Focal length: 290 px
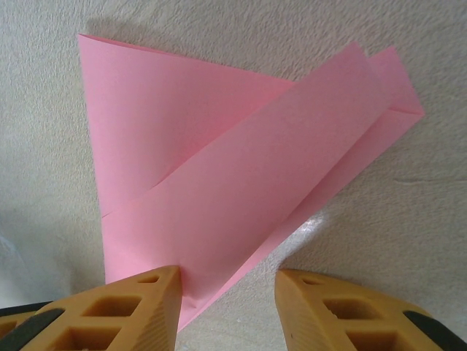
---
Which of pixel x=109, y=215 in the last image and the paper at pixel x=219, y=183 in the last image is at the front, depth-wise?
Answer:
The paper at pixel x=219, y=183 in the last image.
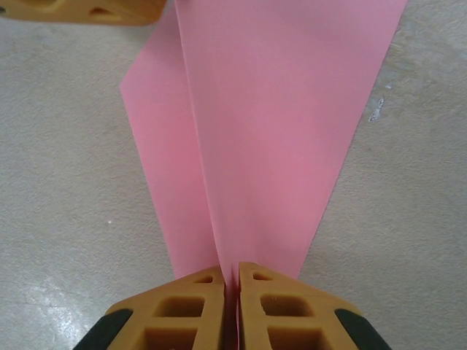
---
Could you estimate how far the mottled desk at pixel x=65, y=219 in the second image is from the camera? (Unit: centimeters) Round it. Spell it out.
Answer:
Eleven centimetres.
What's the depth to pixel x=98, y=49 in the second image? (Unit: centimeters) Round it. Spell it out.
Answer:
Thirteen centimetres.
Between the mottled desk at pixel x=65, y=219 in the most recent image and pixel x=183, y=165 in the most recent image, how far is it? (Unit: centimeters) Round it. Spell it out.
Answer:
Five centimetres.
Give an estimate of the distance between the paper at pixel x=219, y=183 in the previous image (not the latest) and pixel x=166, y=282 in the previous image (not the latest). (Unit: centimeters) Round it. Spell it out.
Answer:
Three centimetres.
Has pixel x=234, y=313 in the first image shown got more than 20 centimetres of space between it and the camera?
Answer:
No.
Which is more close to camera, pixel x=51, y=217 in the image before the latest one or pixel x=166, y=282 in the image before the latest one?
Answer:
Pixel x=166, y=282 in the image before the latest one.
